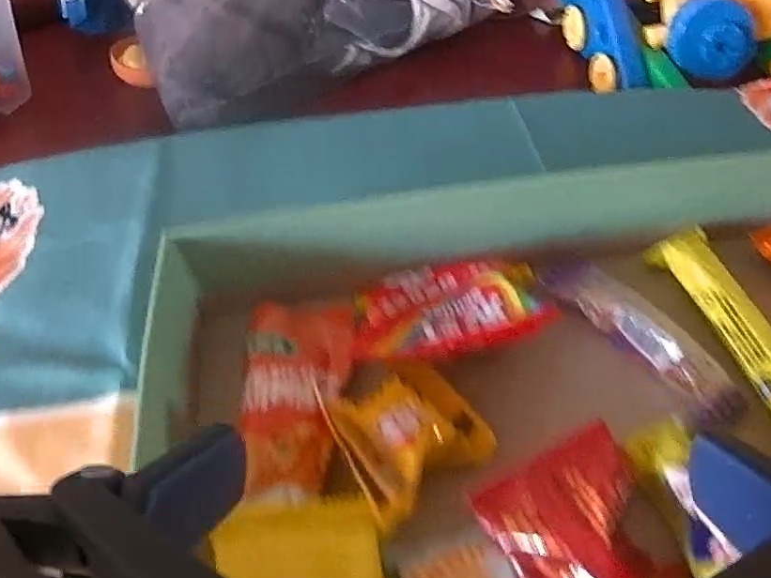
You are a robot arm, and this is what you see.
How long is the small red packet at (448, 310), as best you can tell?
0.077m
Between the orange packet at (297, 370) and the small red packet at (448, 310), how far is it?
0.069m
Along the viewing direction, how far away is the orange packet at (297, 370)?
0.289m
